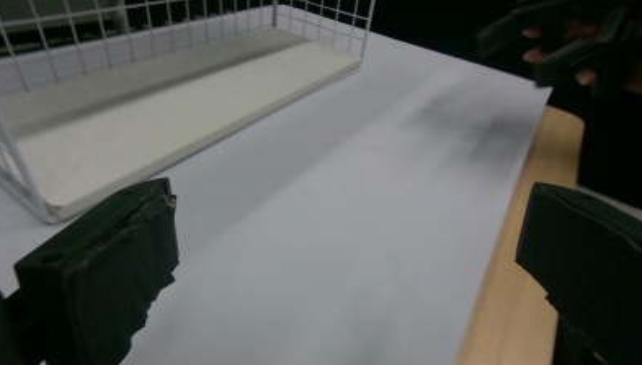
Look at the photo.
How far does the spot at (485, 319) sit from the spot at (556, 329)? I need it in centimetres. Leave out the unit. 4.4
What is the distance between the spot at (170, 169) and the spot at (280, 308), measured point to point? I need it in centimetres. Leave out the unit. 14.2
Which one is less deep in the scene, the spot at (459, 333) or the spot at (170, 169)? spot at (459, 333)
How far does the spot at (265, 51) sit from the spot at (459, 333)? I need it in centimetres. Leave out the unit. 37.9
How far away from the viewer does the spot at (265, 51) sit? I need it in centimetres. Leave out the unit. 44.3
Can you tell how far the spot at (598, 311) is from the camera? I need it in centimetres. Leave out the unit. 7.1
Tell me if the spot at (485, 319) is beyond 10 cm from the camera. yes
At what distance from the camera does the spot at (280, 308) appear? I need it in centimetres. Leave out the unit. 19.1
